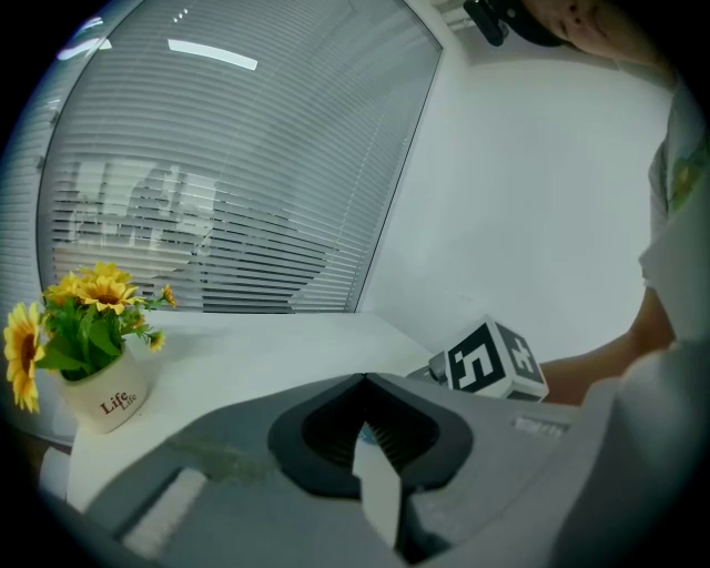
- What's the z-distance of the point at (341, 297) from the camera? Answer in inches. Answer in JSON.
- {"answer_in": 25.2}
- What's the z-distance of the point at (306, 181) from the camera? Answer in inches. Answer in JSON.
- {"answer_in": 16.4}
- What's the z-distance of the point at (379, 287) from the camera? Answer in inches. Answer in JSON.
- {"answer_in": 26.8}
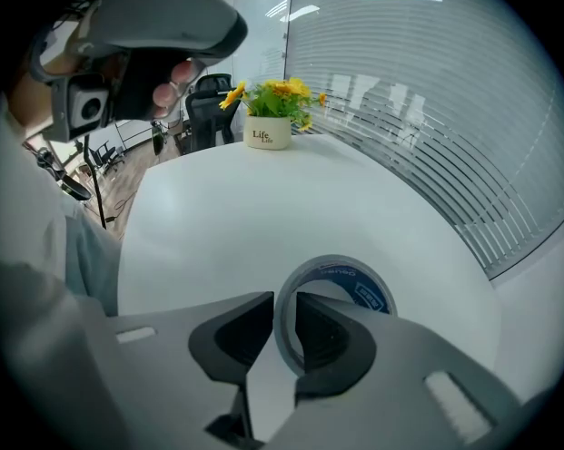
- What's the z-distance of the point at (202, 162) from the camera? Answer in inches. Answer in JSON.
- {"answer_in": 10.9}
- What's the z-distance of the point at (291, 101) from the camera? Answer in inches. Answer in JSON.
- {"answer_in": 9.7}
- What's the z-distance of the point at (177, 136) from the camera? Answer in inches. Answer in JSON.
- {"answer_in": 52.7}
